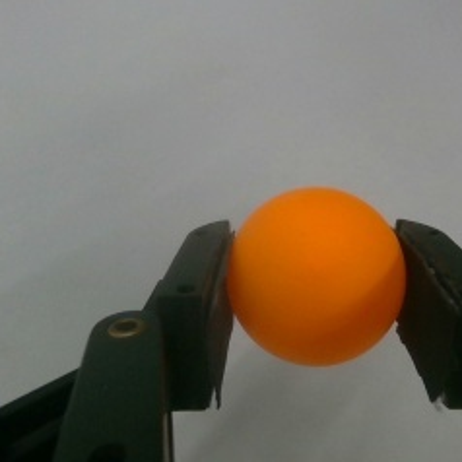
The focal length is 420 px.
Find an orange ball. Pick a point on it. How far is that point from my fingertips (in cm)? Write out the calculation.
Where the fingertips would meet: pixel (307, 257), depth ≈ 11.4 cm
Orange ball: pixel (315, 276), depth ≈ 7.0 cm
Forward = object depth - fingertip depth = 7.0 - 11.4 = -4.4 cm
Right of the fingertips ≈ -0.2 cm
Down from the fingertips ≈ 0.0 cm
Total distance = sqrt(forward^2 + right^2 + down^2) = sqrt((-4.4)^2 + (-0.2)^2 + 0.0^2) = 4.4 cm
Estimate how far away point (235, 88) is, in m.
0.23
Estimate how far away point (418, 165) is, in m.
0.23
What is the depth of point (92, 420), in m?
0.05
